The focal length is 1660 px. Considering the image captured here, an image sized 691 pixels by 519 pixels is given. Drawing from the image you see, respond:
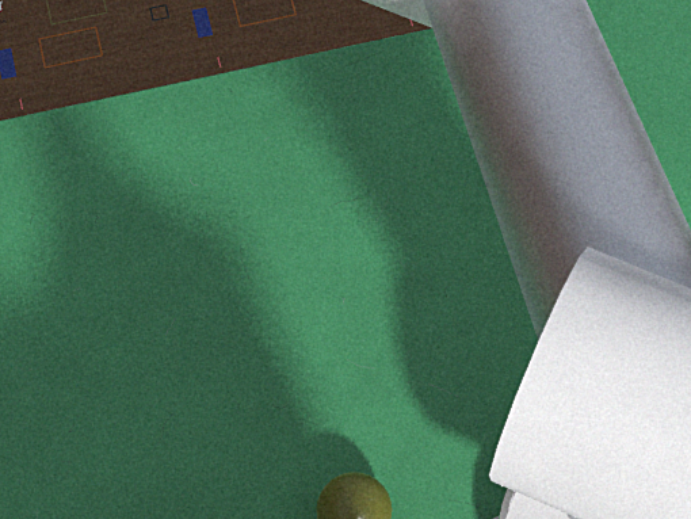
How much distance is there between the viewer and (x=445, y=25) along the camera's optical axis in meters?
0.774

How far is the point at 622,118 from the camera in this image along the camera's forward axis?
0.691 meters

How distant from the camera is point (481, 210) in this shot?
1041mm

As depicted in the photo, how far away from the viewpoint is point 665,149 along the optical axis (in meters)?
1.058

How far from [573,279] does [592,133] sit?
10.5 centimetres

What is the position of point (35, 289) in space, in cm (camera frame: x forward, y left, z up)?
(102.3, 18.9, -1.8)

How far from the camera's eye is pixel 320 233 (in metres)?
1.036

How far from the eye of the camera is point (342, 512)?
91.6 cm

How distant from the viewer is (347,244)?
1033 millimetres

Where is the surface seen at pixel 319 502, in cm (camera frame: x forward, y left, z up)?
(93.0, 1.5, -13.6)

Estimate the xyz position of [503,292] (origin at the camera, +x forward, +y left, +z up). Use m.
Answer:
(1.017, -0.097, -0.020)

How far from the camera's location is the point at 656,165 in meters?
0.682

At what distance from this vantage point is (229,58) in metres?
1.999
